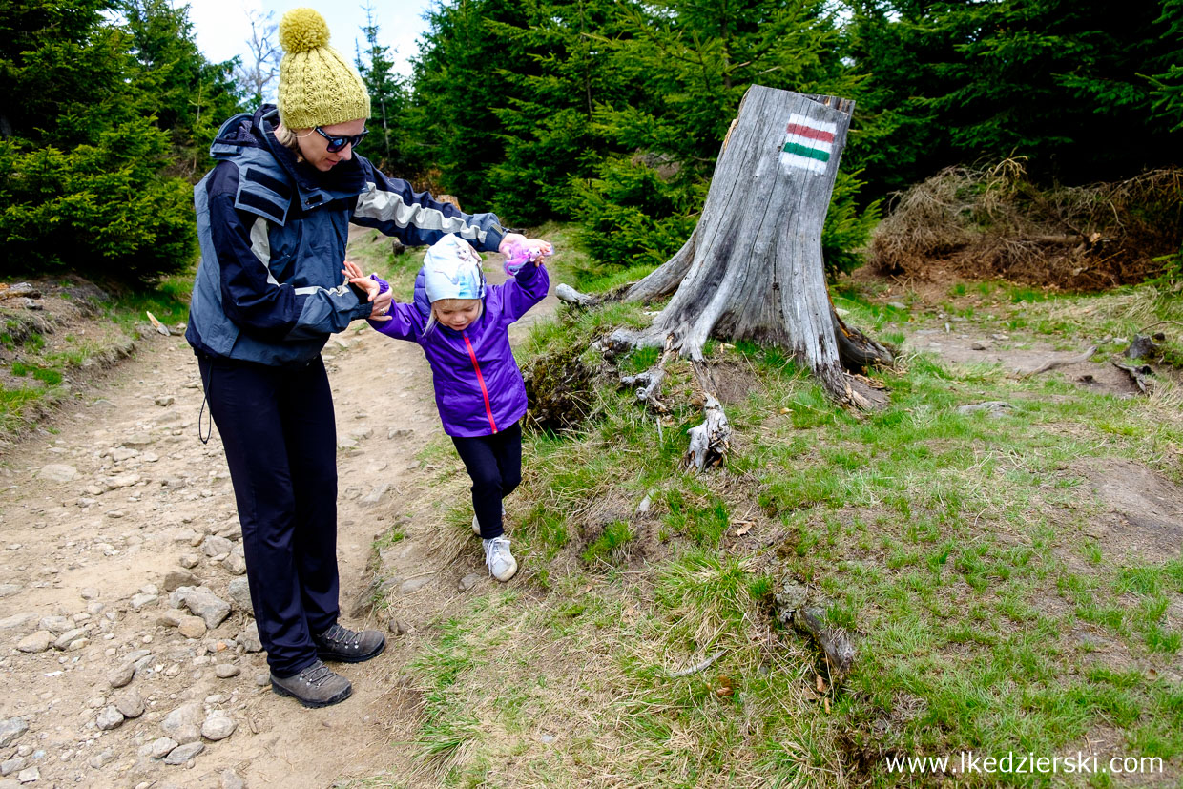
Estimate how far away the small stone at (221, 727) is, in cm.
309.4
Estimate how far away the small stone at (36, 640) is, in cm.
352.3
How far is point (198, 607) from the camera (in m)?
3.900
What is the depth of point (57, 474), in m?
5.625
